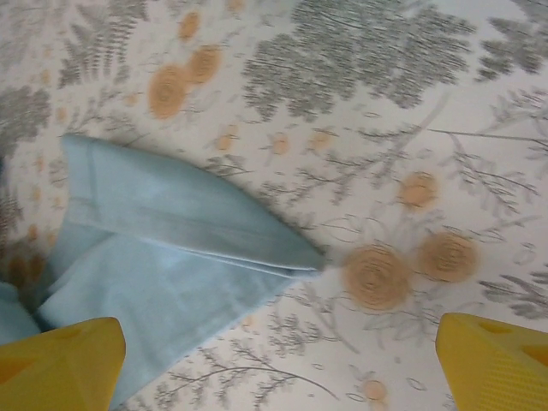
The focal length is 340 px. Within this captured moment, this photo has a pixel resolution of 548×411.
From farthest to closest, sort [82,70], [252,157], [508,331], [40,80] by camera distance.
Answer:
1. [40,80]
2. [82,70]
3. [252,157]
4. [508,331]

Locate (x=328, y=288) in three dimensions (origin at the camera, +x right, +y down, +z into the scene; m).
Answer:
(0.032, 0.052, 0.208)

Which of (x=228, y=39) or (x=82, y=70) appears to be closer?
(x=228, y=39)

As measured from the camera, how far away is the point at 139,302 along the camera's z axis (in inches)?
11.27

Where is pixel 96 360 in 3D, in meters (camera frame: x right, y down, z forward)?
(-0.044, 0.038, 0.081)

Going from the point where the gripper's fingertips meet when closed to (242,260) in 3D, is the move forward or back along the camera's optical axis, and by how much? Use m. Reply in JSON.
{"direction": "forward", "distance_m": 0.114}

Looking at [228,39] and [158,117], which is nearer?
[228,39]

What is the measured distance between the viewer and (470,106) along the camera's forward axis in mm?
175

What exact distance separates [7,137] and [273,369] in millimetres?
422

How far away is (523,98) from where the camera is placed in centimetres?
16.4

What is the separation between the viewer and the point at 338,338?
204mm

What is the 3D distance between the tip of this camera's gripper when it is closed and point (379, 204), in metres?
0.123

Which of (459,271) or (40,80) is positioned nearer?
(459,271)

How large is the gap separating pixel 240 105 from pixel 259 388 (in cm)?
20.0

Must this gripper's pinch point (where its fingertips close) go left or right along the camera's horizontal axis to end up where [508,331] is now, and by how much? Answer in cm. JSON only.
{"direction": "right", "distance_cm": 5.3}

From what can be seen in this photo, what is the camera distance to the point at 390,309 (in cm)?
19.0

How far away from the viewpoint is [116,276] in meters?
0.295

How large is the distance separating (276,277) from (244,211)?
0.049 meters

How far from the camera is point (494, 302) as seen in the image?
167 millimetres

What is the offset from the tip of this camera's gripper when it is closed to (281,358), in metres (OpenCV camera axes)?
(0.002, 0.066, 0.129)

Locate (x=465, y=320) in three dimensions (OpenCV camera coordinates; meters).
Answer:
(0.048, 0.029, 0.083)

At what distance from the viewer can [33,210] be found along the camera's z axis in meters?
0.371

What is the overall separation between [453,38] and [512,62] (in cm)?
3.2

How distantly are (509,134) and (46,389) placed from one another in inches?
8.06

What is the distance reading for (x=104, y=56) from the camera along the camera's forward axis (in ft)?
1.050

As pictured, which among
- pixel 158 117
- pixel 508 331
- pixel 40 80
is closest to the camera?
pixel 508 331

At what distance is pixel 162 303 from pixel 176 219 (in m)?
0.084
